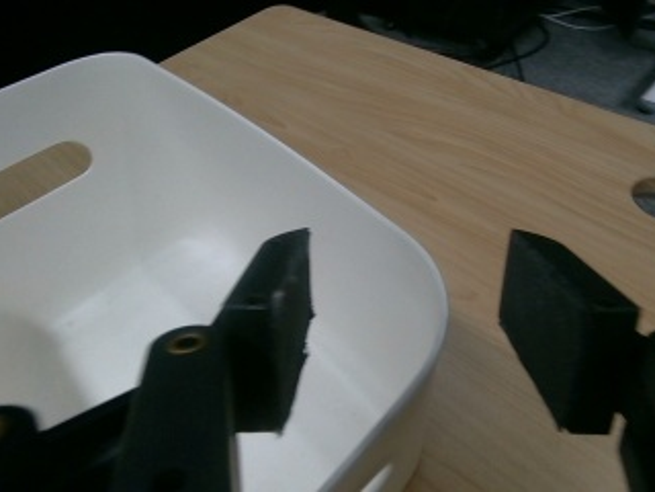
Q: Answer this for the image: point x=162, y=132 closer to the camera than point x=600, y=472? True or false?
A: false
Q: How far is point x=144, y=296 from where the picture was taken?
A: 30cm
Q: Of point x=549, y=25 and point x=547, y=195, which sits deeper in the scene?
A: point x=549, y=25
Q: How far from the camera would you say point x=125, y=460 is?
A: 5cm
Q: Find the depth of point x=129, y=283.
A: 31cm
